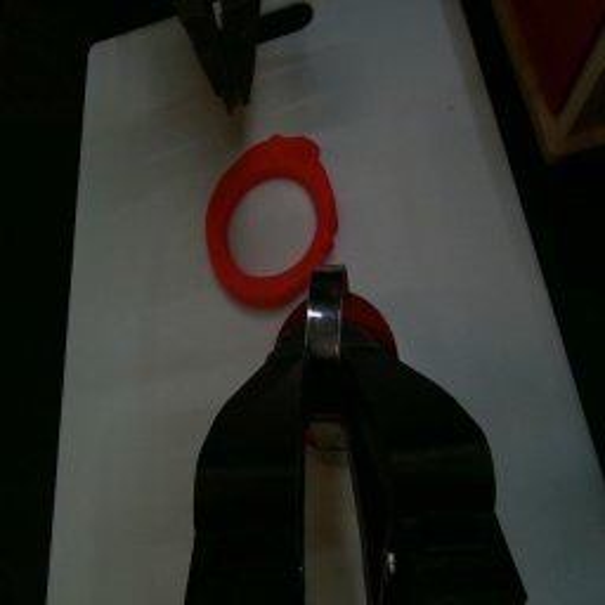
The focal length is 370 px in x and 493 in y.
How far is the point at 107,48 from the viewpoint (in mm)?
281

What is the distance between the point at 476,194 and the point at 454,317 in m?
0.05

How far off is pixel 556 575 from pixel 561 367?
0.07 metres

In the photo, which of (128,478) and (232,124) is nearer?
(128,478)

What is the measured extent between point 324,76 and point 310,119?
25mm

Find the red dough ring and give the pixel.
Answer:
[280,213]

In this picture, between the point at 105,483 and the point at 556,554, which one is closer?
the point at 556,554

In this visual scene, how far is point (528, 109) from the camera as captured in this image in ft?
0.67

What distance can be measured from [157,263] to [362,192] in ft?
0.42

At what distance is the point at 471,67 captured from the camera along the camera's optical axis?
21.9 cm

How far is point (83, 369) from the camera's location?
0.716 ft

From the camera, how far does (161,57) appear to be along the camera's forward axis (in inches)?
10.54

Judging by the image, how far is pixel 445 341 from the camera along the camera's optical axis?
18.4 cm

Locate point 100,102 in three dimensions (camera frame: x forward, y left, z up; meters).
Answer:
(0.268, 0.146, 0.110)

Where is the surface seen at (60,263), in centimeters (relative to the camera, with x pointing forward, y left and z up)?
(24.0, 15.7, 1.9)

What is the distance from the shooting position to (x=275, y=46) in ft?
0.82

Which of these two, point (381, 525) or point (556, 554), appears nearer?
point (381, 525)

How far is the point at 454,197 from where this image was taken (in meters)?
0.20
